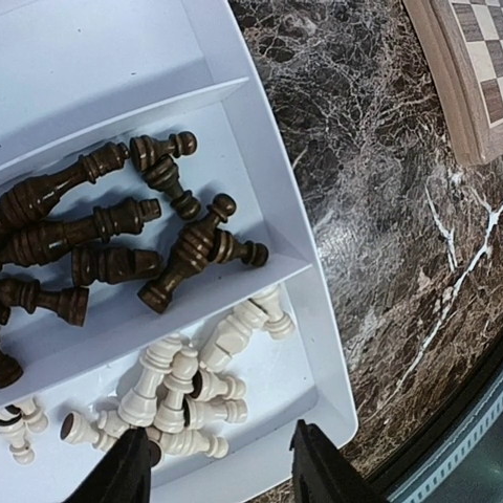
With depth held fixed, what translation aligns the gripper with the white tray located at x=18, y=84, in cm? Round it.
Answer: Go 9 cm left and 10 cm up.
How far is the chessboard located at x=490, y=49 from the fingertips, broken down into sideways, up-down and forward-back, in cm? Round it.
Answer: 20 cm right, 15 cm up and 17 cm forward in the gripper frame.
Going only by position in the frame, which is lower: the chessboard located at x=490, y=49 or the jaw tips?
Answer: The jaw tips are lower in the frame.
